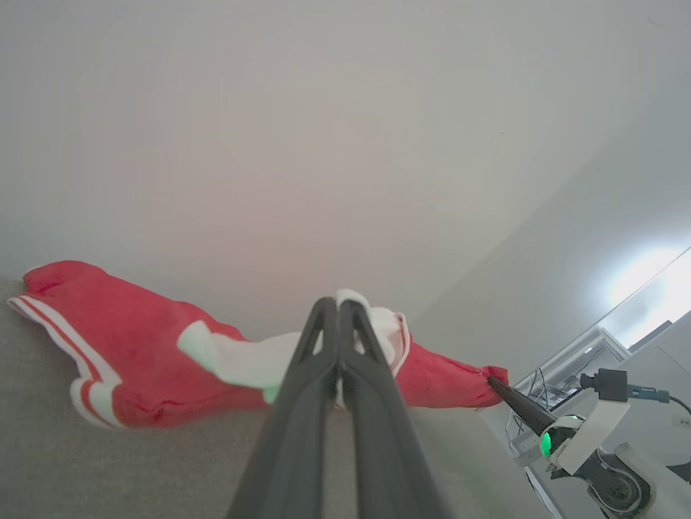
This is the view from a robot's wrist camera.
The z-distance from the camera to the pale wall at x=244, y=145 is 15.3 inches.
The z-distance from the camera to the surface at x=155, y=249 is 16.8 inches.
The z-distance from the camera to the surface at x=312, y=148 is 16.4 inches.
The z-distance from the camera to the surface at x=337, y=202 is 18.7 inches.
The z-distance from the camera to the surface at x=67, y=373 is 8.5 inches.
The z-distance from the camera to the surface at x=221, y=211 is 16.8 inches.
